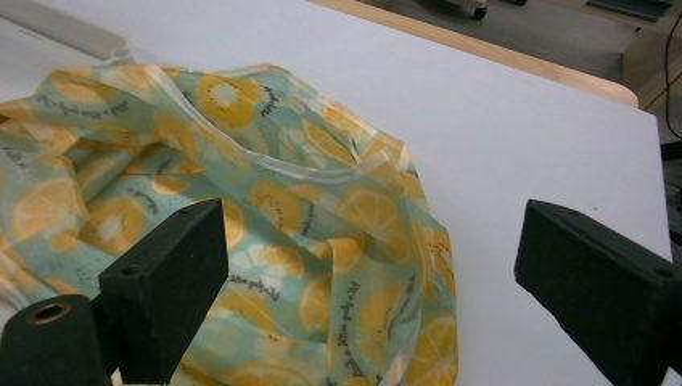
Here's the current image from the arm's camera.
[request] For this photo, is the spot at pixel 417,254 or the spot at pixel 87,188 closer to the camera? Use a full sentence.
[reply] In the comparison between the spot at pixel 417,254 and the spot at pixel 87,188, the closer to the camera is the spot at pixel 417,254.
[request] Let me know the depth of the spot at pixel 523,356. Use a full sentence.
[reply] Judging by eye, the spot at pixel 523,356 is 21.3 cm from the camera.
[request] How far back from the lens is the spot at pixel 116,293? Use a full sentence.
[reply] Seen from the camera, the spot at pixel 116,293 lies at a depth of 5.9 cm.
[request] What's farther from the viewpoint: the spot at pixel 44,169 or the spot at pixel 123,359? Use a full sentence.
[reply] Out of the spot at pixel 44,169 and the spot at pixel 123,359, the one further from the camera is the spot at pixel 44,169.
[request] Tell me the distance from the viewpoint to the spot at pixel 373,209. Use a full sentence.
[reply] Relative to the camera, the spot at pixel 373,209 sits at a depth of 18.6 cm.
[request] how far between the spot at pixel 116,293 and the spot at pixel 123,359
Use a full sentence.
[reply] A string stretched from the spot at pixel 116,293 to the spot at pixel 123,359 would measure 1.3 cm.
